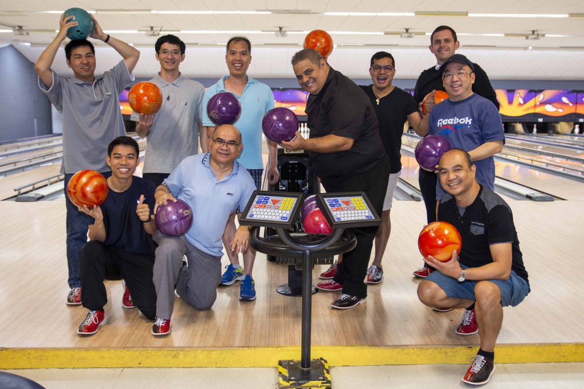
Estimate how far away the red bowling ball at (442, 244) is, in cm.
191.4
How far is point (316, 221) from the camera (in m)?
1.964
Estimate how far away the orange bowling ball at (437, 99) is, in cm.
266.2
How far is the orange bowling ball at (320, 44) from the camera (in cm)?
308.4
